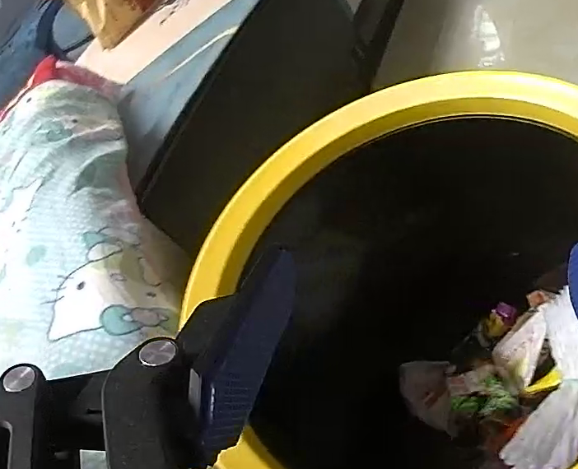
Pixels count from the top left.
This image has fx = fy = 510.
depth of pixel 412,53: 1170 millimeters
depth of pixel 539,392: 343 millimeters
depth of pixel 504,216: 345 millimeters
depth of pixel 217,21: 807 millimeters
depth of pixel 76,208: 366 millimeters
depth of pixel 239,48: 762 millimeters
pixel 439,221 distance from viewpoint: 364 millimeters
